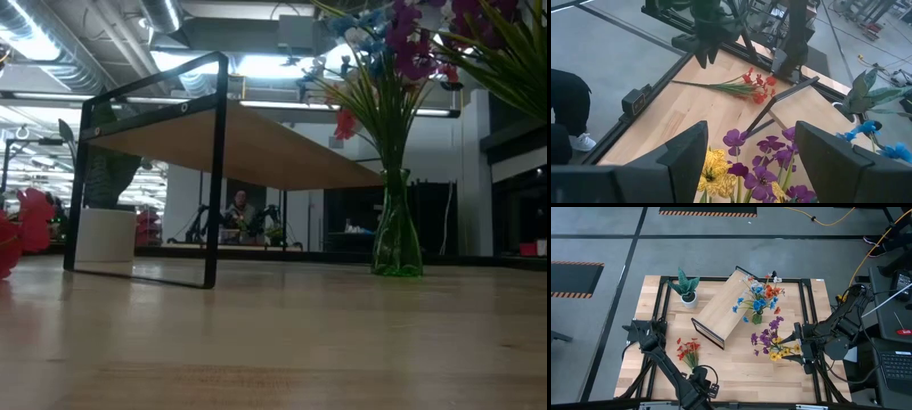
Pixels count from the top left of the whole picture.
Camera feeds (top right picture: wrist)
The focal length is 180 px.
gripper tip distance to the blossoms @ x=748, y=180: 11.4cm.
